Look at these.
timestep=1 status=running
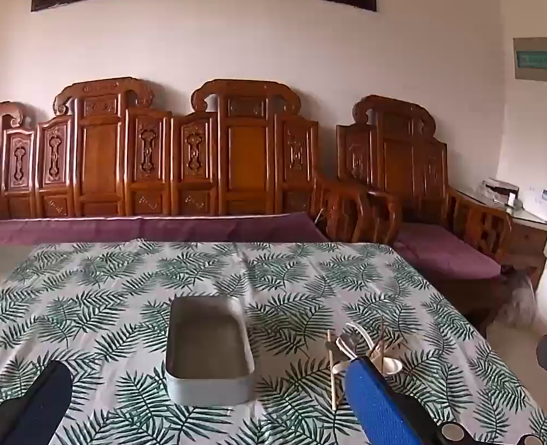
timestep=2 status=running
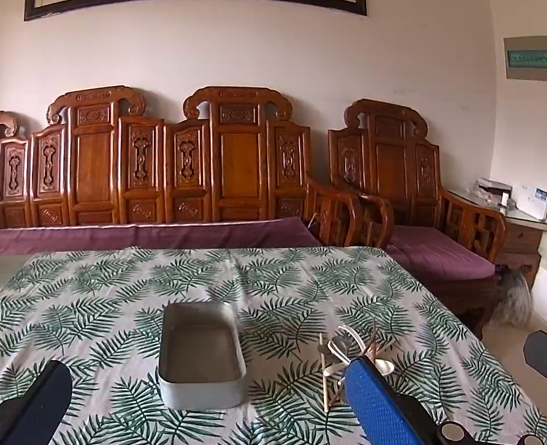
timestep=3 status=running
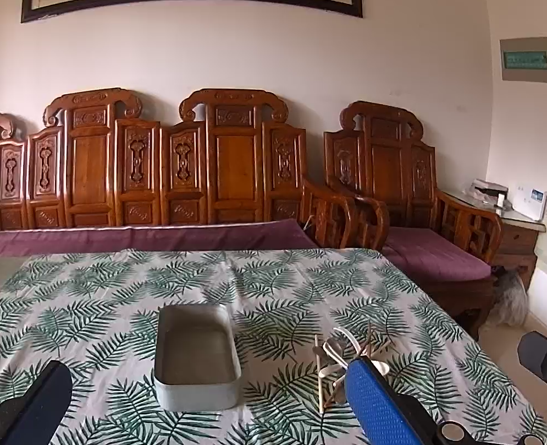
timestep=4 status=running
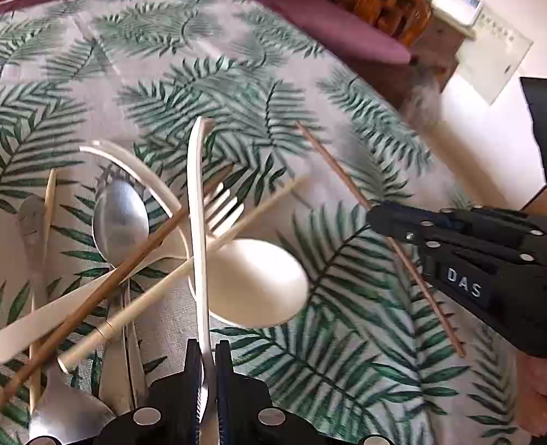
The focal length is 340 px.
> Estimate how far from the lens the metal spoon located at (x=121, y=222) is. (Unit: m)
Roughly 0.157 metres
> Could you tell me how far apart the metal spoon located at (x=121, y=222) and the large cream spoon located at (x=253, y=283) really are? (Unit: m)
Roughly 0.073 metres
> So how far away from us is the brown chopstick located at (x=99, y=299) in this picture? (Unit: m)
Roughly 0.130 metres
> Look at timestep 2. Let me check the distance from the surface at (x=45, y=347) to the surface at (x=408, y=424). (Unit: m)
Roughly 0.607 metres
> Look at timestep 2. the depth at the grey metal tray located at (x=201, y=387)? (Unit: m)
Roughly 0.389 metres
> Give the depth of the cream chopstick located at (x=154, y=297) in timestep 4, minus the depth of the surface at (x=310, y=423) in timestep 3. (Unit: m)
-0.258 metres
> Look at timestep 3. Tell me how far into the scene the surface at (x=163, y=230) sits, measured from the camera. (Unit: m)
Roughly 1.421 metres
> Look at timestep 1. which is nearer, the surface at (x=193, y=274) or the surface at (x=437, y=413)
The surface at (x=437, y=413)
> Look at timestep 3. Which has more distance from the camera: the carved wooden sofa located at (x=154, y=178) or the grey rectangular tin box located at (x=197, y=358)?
The carved wooden sofa
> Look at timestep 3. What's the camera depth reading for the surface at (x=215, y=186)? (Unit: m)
Roughly 1.564 metres
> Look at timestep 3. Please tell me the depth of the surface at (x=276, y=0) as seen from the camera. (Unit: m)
Roughly 1.466 metres
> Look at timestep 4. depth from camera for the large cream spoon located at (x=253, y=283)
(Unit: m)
Roughly 0.167 metres
